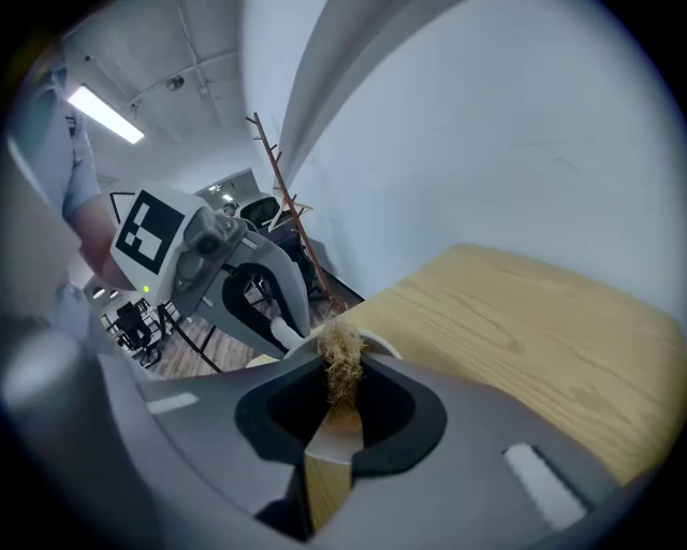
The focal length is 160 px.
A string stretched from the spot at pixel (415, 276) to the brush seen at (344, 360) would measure 0.297 m.
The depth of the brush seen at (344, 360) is 0.091 m.
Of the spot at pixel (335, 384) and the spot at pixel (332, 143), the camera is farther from the spot at pixel (332, 143).
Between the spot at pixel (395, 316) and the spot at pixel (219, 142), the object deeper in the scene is the spot at pixel (219, 142).
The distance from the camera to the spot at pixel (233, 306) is 0.127 m.
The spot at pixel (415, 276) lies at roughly 0.340 m from the camera.
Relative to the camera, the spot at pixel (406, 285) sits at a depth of 0.326 m.
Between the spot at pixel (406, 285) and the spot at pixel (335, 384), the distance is 0.277 m.
